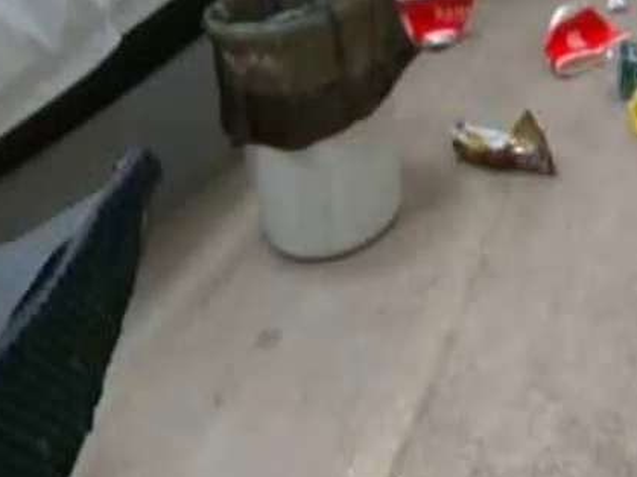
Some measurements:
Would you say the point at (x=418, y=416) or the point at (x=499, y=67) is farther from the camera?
The point at (x=499, y=67).
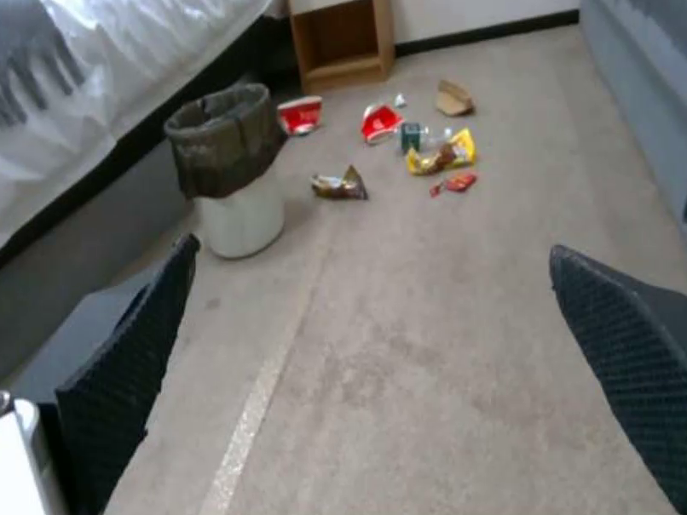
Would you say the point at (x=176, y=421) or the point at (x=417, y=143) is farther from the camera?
The point at (x=417, y=143).
